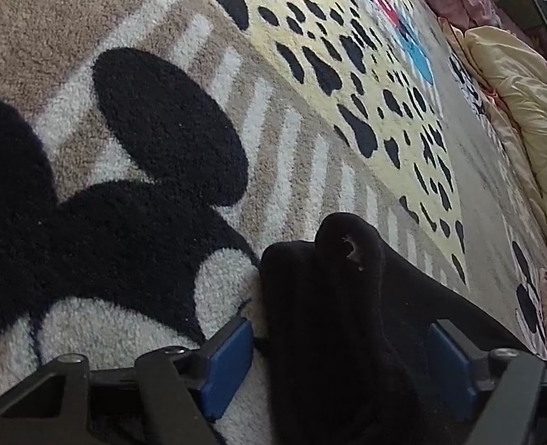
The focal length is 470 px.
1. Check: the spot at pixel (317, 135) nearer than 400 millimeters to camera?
Yes
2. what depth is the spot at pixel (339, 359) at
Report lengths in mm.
152 millimeters
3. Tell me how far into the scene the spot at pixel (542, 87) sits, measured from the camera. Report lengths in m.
0.989 meters
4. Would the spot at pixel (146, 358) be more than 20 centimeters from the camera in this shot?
No
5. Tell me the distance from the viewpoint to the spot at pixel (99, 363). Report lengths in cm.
11.4 centimeters
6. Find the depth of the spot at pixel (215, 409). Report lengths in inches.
3.9 inches
